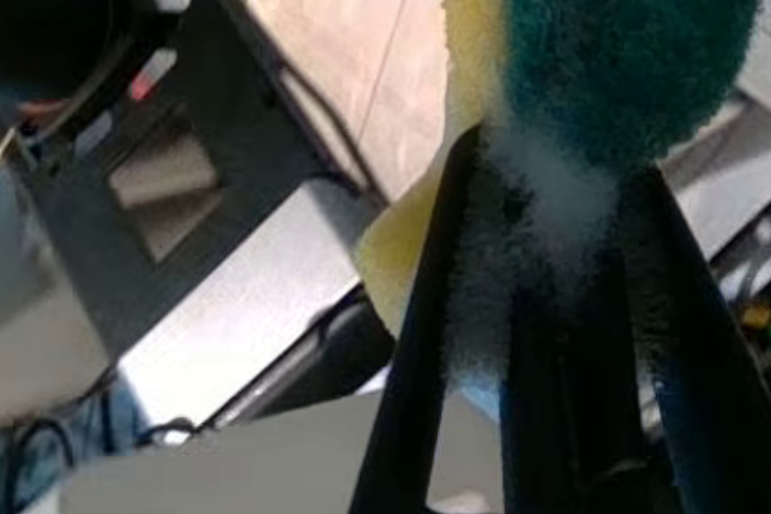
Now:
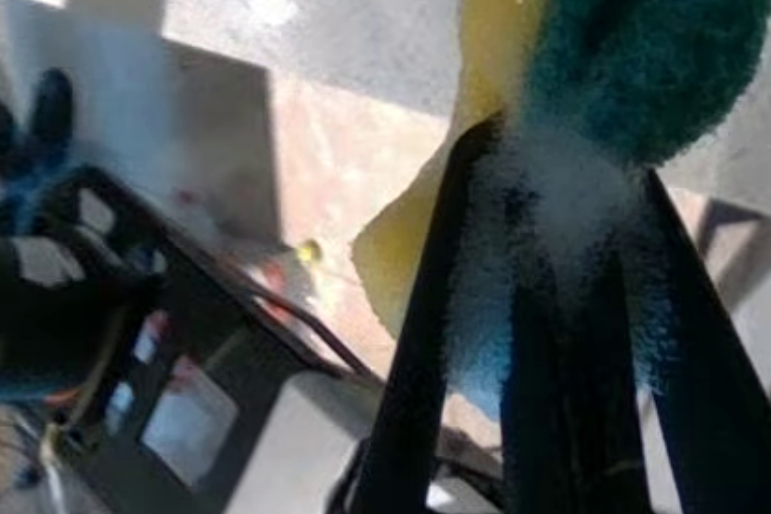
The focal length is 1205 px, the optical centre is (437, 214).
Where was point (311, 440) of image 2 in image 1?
[308, 254]
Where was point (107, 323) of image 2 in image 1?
[108, 48]
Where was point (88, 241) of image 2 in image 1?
out of view
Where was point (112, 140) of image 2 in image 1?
out of view
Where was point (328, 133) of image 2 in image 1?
out of view
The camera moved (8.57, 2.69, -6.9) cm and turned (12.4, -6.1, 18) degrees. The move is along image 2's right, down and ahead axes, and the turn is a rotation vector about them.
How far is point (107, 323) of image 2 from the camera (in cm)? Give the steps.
In image 1: (108, 48)
Lens distortion: small
Corrected for the turn = (108, 48) rotated by (-12.4, 6.1, -18) degrees = (246, 395)
Shift in x = 246 - 107 = 139 px
Pixels from centre = 246 - 437 = -191 px
Depth = (focal length × move right - pixels from centre × move ahead) / shift = (1205 × 8.57 - (-191) × (-6.9)) / 139 = (10326.85 - 1317.9) / 139 = 9008.95 / 139 = 64.8 cm
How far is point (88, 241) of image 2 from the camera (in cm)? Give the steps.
In image 1: out of view, so can't triangulate
Depth ≈ 67.6 cm
